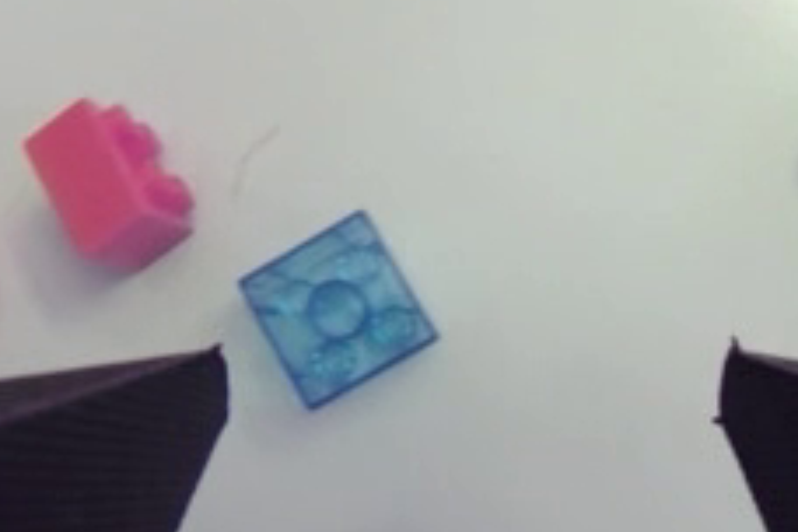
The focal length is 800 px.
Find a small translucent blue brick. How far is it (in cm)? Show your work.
Pixel: (330, 292)
Edges: (298, 245), (373, 372)
Size in the image = √((373 − 298)² + (372 − 245)²) = 147 px
Actual size ≈ 3.0 cm
Depth = focal length × actual size / size in the image = 800 × 3.0 / 147 = 16.3 cm
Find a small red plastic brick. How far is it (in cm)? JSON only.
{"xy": [96, 152], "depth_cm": 15.7}
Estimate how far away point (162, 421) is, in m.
0.091
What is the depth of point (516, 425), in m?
0.176
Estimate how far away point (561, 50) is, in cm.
19.5
